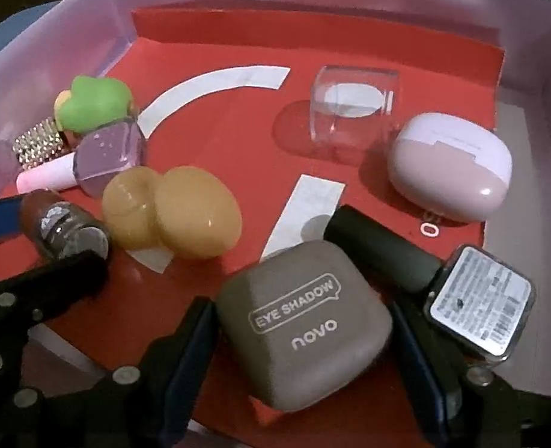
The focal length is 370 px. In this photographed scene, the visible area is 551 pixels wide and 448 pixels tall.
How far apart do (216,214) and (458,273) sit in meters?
0.088

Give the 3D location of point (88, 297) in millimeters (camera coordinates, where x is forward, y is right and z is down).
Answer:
(142, -81, 32)

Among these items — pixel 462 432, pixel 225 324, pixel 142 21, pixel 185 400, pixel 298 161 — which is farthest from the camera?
pixel 142 21

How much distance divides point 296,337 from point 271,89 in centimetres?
14.4

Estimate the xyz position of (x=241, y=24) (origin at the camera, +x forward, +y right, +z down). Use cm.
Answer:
(20.9, -2.3, -12.5)

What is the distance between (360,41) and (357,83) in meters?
0.028

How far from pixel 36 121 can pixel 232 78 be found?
0.440ft

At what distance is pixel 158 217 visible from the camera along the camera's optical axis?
131 mm

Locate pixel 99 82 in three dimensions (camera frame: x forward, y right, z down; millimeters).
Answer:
(175, -98, -76)

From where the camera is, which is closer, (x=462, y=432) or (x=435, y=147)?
(x=462, y=432)

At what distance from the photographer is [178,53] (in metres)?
0.231

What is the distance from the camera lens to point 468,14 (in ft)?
0.505

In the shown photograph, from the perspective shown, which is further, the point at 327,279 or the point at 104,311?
the point at 104,311

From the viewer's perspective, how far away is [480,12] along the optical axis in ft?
0.492

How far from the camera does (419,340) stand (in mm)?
91

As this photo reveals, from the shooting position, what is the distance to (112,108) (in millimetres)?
176

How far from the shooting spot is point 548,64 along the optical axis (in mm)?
151

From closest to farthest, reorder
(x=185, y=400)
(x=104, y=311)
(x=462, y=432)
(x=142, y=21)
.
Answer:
(x=462, y=432)
(x=185, y=400)
(x=104, y=311)
(x=142, y=21)

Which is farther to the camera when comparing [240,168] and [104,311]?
[240,168]

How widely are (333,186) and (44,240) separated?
0.411ft

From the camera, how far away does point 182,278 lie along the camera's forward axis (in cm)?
14.3

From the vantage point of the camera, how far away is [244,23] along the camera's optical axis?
20.7cm

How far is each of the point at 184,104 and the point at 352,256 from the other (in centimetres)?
13.7
